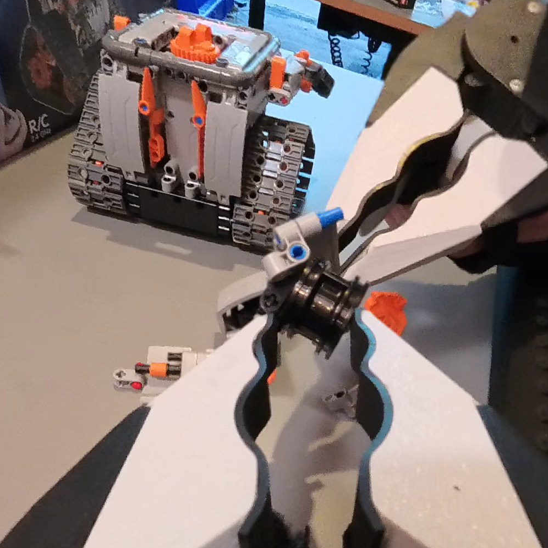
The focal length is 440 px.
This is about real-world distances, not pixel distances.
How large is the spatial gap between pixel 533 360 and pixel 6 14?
426mm

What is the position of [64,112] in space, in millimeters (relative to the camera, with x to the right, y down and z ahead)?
(-179, -132, 442)

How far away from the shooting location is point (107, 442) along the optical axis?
8.3 cm

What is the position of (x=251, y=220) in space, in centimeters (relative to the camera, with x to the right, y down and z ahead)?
(-1.4, -3.3, 32.1)

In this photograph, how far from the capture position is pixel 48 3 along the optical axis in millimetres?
395

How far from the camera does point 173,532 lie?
6.3 cm

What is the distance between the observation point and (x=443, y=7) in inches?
68.21

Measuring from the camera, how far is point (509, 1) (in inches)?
8.20

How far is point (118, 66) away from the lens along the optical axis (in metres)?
0.295

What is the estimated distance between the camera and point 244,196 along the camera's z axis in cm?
32.2

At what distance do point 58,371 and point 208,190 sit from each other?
151 millimetres

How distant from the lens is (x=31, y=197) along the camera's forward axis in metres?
0.365

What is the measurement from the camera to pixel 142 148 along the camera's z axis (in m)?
0.310

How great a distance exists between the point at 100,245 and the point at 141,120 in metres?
0.087

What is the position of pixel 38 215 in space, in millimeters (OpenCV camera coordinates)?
(-165, -36, 348)
